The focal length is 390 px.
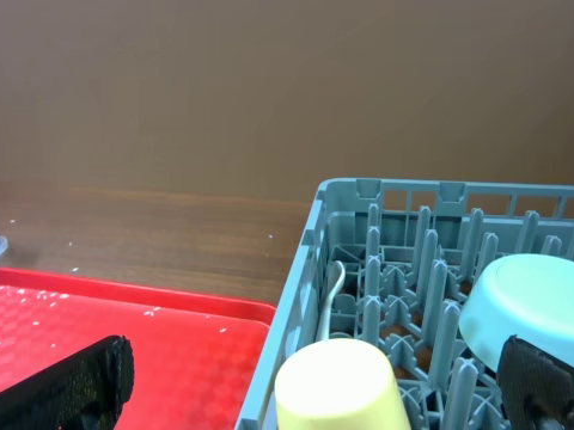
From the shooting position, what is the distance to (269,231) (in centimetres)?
56.1

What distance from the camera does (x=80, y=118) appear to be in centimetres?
70.3

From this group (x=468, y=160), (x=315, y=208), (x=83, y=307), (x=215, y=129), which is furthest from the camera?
(x=215, y=129)

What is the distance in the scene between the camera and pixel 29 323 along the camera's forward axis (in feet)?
1.313

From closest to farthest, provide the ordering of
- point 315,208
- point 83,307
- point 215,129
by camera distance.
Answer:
point 315,208 → point 83,307 → point 215,129

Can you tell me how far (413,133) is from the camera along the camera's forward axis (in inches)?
21.96

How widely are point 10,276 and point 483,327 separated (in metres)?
0.496

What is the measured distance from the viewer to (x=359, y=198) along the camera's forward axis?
450mm

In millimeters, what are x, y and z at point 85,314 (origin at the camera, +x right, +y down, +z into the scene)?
(-203, 101, 406)

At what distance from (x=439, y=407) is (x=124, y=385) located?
0.247 meters

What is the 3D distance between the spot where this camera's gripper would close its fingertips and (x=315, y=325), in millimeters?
246

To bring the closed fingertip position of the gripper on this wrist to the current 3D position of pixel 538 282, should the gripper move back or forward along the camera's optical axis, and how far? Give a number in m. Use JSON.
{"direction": "forward", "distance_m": 0.168}

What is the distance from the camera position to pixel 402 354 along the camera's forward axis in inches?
12.02

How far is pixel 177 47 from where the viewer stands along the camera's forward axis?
1.976 ft

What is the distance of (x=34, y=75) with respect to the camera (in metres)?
0.692

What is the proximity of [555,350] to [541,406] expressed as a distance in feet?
0.635

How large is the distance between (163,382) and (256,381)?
0.160 metres

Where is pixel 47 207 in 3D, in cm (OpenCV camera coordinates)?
(-40.3, -1.3, 68.0)

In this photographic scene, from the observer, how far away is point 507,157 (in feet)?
1.755

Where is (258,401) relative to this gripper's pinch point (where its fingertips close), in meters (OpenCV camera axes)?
(-0.020, 0.055, 0.091)

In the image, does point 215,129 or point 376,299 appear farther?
point 215,129

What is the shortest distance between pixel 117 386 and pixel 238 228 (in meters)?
0.484

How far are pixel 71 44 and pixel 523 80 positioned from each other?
0.689 meters

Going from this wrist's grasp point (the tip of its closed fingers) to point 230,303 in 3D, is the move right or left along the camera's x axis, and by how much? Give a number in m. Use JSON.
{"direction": "left", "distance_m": 0.062}

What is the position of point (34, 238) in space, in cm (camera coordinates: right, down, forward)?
(-36.2, 3.3, 58.0)

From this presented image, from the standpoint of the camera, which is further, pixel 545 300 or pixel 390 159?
pixel 390 159

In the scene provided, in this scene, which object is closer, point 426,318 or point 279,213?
point 426,318
